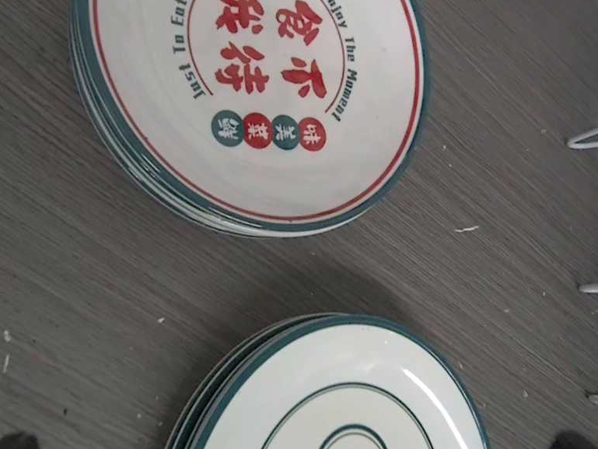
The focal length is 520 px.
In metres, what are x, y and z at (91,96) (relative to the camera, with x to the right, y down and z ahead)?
(-0.091, -0.053, 0.221)

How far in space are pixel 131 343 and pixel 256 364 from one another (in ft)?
0.21

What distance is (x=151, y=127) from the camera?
229 mm

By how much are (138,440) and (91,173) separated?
122mm

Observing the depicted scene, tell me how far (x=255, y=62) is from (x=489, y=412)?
0.848 feet

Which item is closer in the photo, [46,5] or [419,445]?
[46,5]

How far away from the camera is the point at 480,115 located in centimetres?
39.9

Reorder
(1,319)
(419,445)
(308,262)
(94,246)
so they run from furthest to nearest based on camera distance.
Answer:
(308,262)
(419,445)
(94,246)
(1,319)

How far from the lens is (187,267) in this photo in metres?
0.27

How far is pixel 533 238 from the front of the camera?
40.6cm

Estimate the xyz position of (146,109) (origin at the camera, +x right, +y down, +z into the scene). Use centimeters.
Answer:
(-6.9, -5.0, 23.1)

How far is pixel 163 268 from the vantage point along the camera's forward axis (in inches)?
10.58

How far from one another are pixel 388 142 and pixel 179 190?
126 mm

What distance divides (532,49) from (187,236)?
0.34 metres

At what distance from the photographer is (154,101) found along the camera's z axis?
23.6cm

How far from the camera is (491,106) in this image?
16.03 inches

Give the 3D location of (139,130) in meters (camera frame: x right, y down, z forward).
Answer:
(-0.070, -0.039, 0.223)

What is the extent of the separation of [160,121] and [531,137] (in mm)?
315

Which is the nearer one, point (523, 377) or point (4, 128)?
point (4, 128)

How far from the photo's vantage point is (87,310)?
0.25 metres

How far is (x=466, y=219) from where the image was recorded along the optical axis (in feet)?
1.23

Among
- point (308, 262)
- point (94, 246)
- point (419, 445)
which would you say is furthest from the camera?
point (308, 262)

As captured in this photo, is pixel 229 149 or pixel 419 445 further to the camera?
pixel 419 445
